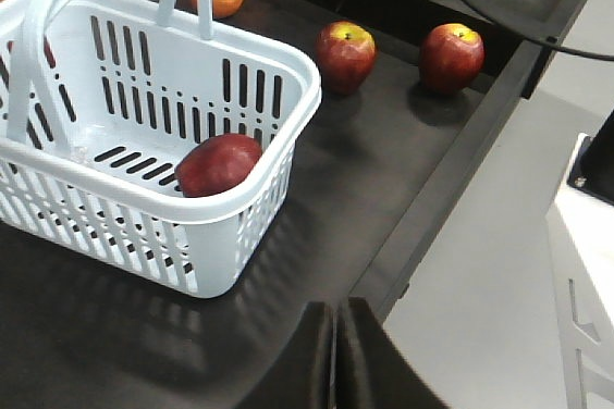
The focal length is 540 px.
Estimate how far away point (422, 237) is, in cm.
44.1
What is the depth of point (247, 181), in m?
0.347
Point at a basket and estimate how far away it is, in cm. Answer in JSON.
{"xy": [120, 81], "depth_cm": 51.4}
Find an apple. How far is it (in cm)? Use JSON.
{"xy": [451, 57], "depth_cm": 63.6}
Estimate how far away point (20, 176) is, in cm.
39.0
